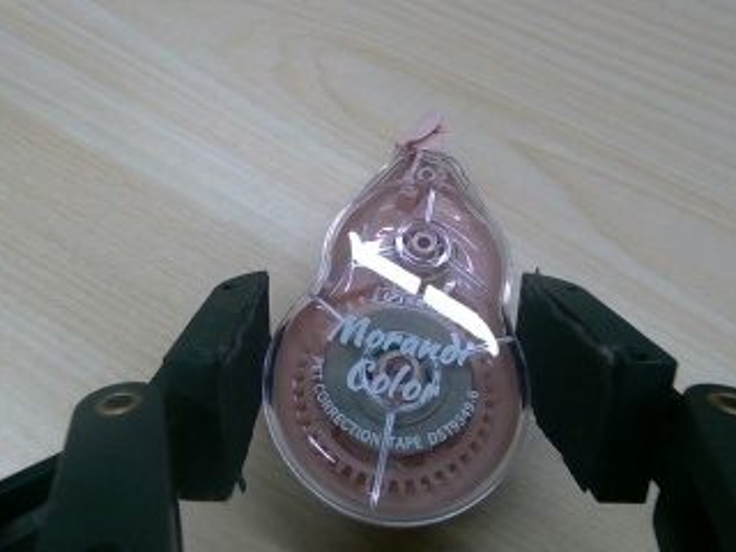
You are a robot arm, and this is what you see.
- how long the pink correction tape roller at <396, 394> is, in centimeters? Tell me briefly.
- close to 5.8 cm
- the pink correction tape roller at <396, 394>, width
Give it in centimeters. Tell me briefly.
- 4.0 cm
